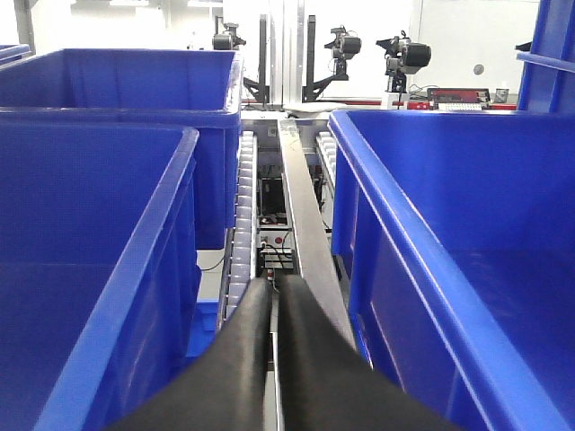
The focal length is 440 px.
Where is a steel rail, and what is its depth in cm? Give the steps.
Location: (305, 224)
Endpoints: (295, 240), (325, 232)
Apparent span = √((325 - 295)² + (240 - 232)²) = 31 px
Physical span ≈ 3.9 cm
Distance from the camera = focal length × physical span / apparent span = 440 × 3.9 / 31 = 55.4 cm
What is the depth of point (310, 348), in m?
0.084
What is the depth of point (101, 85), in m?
0.841
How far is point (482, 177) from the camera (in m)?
0.488
